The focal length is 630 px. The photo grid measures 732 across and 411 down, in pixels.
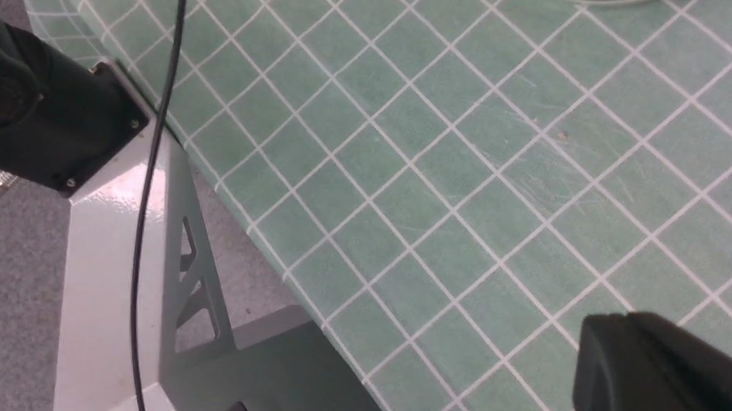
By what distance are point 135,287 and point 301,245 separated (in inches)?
6.83

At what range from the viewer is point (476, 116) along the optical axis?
0.455 m

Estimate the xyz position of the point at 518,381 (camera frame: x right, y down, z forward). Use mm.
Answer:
(97, 112, 401)

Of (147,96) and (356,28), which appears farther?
(147,96)

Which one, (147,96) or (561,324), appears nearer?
(561,324)

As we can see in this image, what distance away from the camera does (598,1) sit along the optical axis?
0.425 m

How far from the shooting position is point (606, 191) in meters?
0.412

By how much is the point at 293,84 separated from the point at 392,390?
0.251m

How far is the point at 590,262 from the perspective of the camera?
405mm

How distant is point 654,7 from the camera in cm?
43.1

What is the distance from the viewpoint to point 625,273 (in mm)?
397

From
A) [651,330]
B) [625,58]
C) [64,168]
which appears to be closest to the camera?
[651,330]

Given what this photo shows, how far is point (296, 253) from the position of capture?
1.559 ft

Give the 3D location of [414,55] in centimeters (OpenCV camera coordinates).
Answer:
(3.7, -11.4, 48.4)

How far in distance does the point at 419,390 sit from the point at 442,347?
3.2cm

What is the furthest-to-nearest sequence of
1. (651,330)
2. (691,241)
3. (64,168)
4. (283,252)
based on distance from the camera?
(64,168) > (283,252) > (691,241) > (651,330)

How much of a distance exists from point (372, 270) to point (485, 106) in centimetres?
14.2

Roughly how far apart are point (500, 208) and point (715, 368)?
0.346 meters

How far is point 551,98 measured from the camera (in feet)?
1.442

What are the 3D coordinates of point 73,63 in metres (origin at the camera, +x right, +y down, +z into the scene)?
(-0.229, -0.111, 0.501)

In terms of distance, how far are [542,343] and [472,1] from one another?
255 mm

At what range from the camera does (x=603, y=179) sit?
41.5 centimetres
